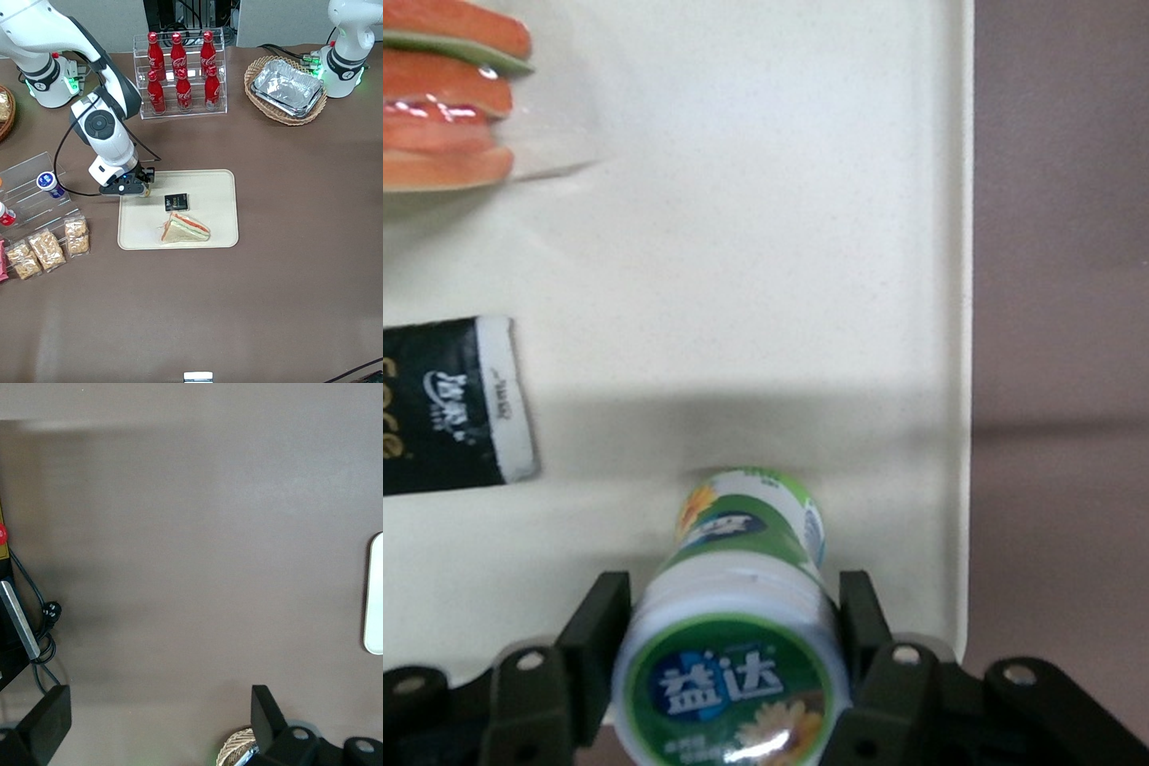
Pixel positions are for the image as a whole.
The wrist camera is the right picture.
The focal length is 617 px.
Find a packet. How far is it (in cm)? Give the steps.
Position in the image: (396, 407)
Opposite edges: (389, 329), (408, 494)
Size in the image = √((408 - 389)² + (494 - 329)²) = 166 px
Actual size ≈ 5.2 cm
Distance from the camera = focal length × actual size / size in the image = 617 × 5.2 / 166 = 19.3 cm
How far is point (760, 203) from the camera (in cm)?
20.2
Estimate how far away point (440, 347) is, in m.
0.19
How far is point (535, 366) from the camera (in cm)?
21.3
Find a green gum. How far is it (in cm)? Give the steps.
Position in the image: (734, 640)
Opposite edges: (633, 617), (835, 617)
Size in the image = 835 - 633 = 202 px
Actual size ≈ 4.5 cm
Distance from the camera = focal length × actual size / size in the image = 617 × 4.5 / 202 = 13.7 cm
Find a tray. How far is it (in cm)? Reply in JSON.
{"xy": [787, 240], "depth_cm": 20.3}
